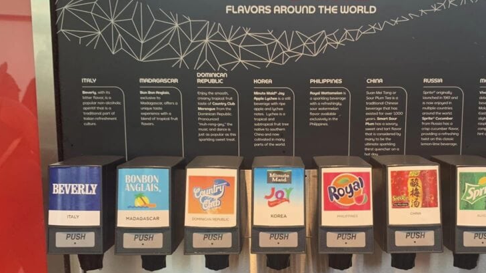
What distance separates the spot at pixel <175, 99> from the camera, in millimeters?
849

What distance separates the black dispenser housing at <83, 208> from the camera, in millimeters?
740

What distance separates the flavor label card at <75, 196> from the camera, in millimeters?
740

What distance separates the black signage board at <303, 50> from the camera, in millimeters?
846

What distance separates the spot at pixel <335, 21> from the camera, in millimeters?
842

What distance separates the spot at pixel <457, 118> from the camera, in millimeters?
853

